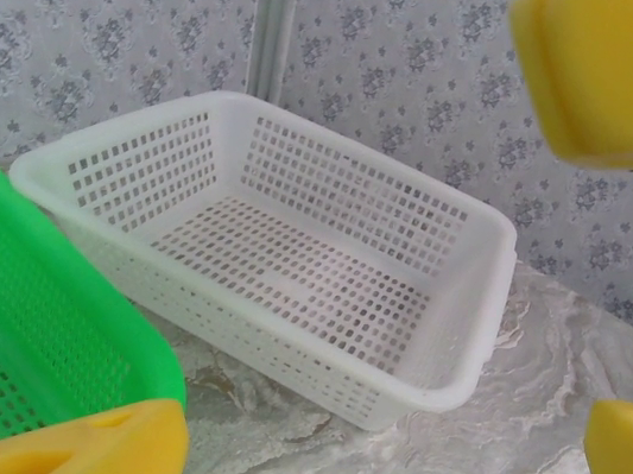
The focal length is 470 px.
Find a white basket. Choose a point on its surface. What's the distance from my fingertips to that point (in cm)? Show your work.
Where the fingertips would meet: at (385, 426), depth: about 9.3 cm
White basket: at (350, 264), depth: about 49.3 cm
Forward = object depth - fingertip depth = 49.3 - 9.3 = 40.0 cm
Right of the fingertips: about -3.1 cm
Down from the fingertips: about -2.1 cm
Distance = sqrt(forward^2 + right^2 + down^2) = sqrt(40.0^2 + (-3.1)^2 + (-2.1)^2) = 40.2 cm
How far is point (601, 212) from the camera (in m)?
0.60
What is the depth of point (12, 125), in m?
0.49
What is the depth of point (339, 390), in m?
0.31
